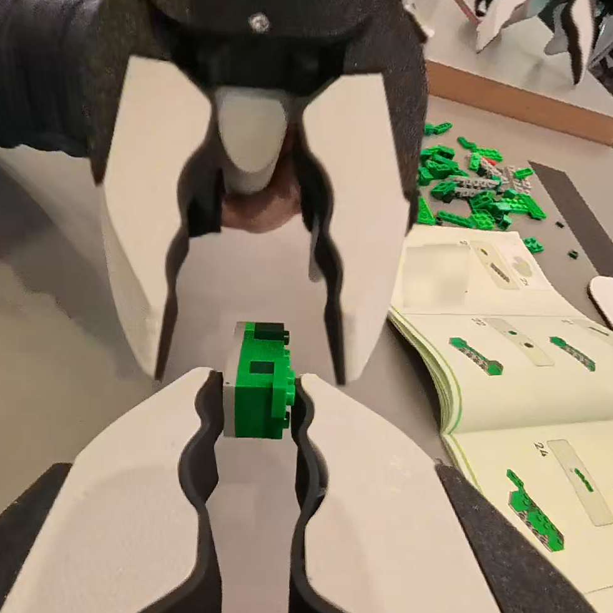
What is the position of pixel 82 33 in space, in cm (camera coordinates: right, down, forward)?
(-10.5, -11.9, 25.2)

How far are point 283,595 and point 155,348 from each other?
0.413 ft

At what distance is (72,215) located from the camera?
0.312m

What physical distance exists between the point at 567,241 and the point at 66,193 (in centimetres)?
43.0

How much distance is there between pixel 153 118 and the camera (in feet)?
0.513

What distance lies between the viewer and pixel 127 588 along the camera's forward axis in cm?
6.1

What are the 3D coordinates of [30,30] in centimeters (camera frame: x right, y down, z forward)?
(-13.2, -12.4, 25.6)

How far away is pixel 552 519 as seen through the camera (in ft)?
0.882

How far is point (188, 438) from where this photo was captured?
94mm

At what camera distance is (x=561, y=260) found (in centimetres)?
48.5

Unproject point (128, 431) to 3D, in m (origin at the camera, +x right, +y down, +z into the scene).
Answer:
(-0.036, 0.026, 0.095)

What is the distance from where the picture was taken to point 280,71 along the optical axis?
180mm

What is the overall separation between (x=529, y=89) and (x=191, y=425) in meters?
0.692

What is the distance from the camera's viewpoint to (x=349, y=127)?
0.543ft

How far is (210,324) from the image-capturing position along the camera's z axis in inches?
11.31
